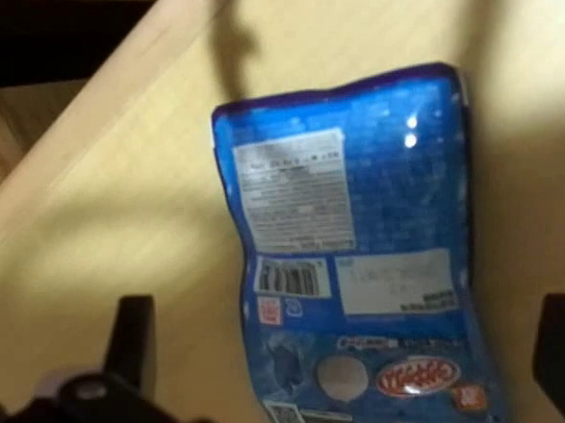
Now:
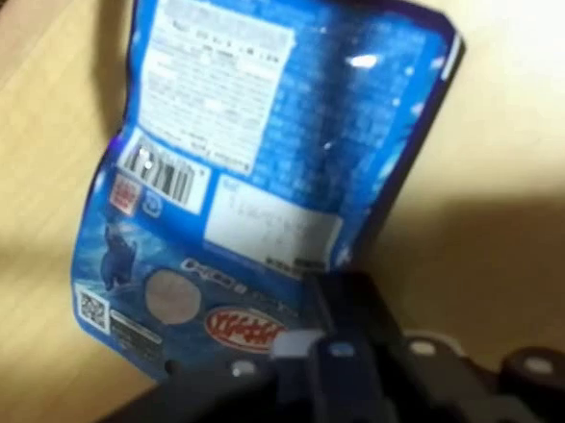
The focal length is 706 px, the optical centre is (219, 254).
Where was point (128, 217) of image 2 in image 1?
moved
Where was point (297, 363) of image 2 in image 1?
on the gripper
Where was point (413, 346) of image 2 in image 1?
on the gripper
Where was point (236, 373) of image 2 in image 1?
on the gripper
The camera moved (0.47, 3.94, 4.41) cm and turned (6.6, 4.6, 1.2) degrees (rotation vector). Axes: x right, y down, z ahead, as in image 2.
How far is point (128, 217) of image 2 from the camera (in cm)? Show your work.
Match in image 1: it moved, so can't triangulate
Estimated depth ≈ 19.8 cm
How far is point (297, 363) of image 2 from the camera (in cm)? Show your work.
Match in image 1: it moves with the camera, so can't triangulate
Estimated depth ≈ 13.2 cm
